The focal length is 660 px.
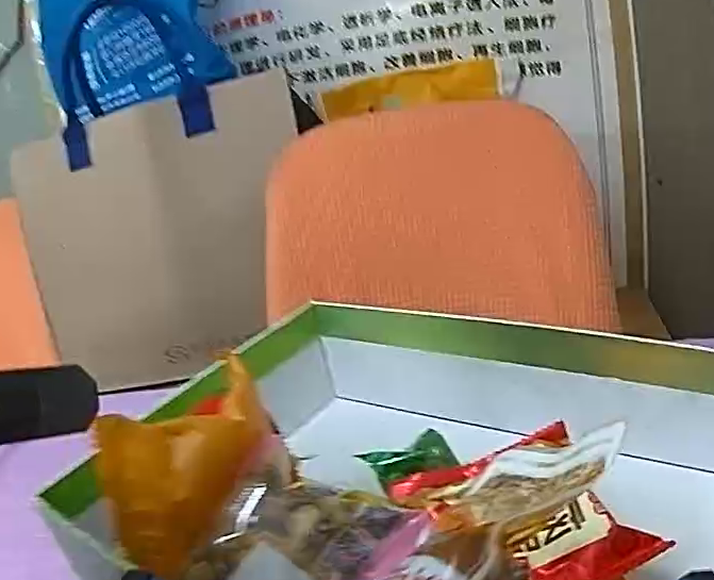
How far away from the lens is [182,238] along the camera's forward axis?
0.812m

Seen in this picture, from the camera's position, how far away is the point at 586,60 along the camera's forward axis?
2.896 feet

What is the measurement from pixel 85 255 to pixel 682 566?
31.59 inches

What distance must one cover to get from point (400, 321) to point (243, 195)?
0.487 meters

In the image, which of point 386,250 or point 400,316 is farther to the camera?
point 386,250

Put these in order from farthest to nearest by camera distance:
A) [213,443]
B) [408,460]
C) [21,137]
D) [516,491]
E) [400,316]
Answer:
[21,137], [400,316], [408,460], [213,443], [516,491]

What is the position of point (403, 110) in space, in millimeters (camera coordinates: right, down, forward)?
(47, -193, 679)

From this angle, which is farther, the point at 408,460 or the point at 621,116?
the point at 621,116

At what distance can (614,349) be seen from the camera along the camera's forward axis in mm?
283

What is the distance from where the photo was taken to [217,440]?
231mm

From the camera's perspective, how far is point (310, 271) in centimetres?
68.5

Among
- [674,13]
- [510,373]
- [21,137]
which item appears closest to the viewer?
[510,373]

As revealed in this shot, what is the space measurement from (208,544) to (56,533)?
0.102 metres

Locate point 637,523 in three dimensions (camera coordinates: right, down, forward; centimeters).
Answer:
(12.4, 10.0, 25.6)

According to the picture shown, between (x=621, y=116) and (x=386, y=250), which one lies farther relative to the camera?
(x=621, y=116)

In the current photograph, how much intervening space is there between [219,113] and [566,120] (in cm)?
50.1

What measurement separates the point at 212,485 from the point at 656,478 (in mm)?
205

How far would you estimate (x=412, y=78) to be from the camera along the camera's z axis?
3.067 ft

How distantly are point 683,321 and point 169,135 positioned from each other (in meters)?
0.843

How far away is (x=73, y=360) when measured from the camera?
34.60 inches

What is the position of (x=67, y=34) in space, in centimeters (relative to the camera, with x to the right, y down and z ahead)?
(-41.5, -37.8, 82.6)

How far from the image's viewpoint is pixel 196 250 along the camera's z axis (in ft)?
2.674

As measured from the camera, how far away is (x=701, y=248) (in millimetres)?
941
